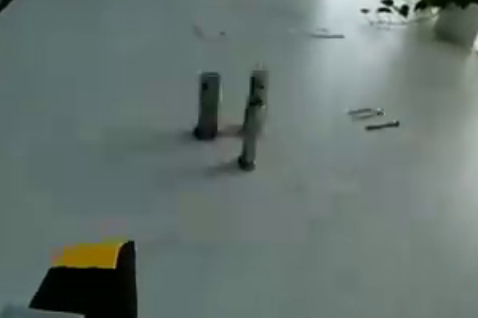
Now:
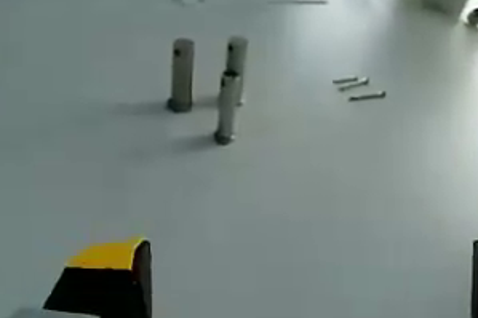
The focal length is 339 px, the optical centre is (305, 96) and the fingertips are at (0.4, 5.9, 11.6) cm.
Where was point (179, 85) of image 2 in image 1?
[205, 115]
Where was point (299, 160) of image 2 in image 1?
[318, 186]
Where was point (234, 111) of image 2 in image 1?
[257, 138]
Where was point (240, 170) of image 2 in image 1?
[262, 195]
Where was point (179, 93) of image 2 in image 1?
[205, 122]
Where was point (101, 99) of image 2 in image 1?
[128, 128]
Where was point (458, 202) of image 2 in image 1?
[471, 221]
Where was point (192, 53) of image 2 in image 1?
[218, 86]
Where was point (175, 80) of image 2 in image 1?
[201, 111]
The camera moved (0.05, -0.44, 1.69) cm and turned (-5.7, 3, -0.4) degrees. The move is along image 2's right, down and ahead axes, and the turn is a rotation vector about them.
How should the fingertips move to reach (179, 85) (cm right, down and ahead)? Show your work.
Same point in image 1: (205, 115)
Lens distortion: small
Corrected for the turn = (205, 115) rotated by (5.7, -3, 0.4) degrees = (185, 81)
Disparity in x = 185 − 179 = 6 px, too small to triangulate
Depth by eye ≈ 28.4 cm
Right of the camera ≈ -11.0 cm
Down from the camera ≈ -1.0 cm
Offset = (right, down, depth) − fingertips = (-11.0, -1.0, 28.4) − (0.4, 5.9, 11.6) = (-11.4, -6.9, 16.8) cm
Would closing now pinch that exact spot? no
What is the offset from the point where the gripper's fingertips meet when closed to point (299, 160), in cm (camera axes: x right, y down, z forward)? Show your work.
Same point in image 1: (318, 186)
Lens distortion: too large to triangulate
Depth by eye ≈ 28.3 cm
Right of the camera = (x − centre x) × depth / focal length = (299 − 305) × 28.3 / 339 = -0.5 cm
Down from the camera = (y − centre y) × depth / focal length = (160 − 96) × 28.3 / 339 = 5.3 cm
Offset = (right, down, depth) − fingertips = (-0.5, 5.3, 28.3) − (0.4, 5.9, 11.6) = (-0.9, -0.6, 16.7) cm
Would closing now pinch that exact spot? no
